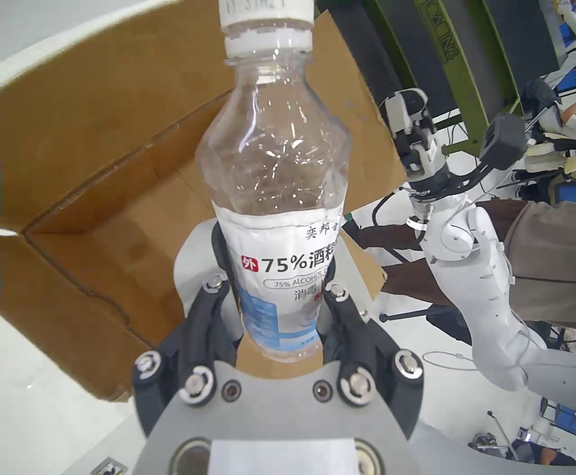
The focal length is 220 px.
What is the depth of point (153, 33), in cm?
15.0
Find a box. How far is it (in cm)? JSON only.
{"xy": [102, 127], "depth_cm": 18.8}
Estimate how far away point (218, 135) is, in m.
0.075
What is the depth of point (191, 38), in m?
0.175
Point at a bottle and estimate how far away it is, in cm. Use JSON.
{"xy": [272, 157], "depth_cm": 7.0}
